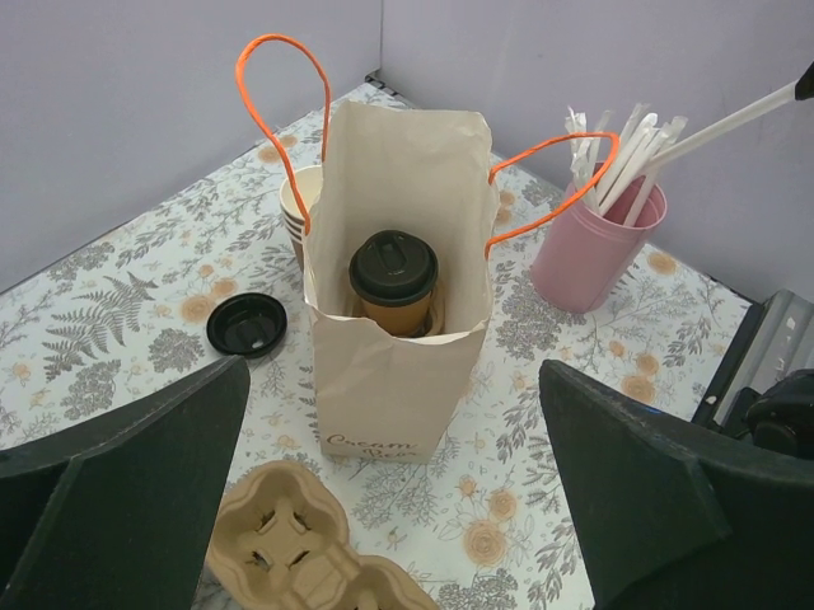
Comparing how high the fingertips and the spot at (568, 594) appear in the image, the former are higher.
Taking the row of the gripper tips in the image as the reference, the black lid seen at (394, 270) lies above it.
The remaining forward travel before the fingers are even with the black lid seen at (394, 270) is 25.6 cm.
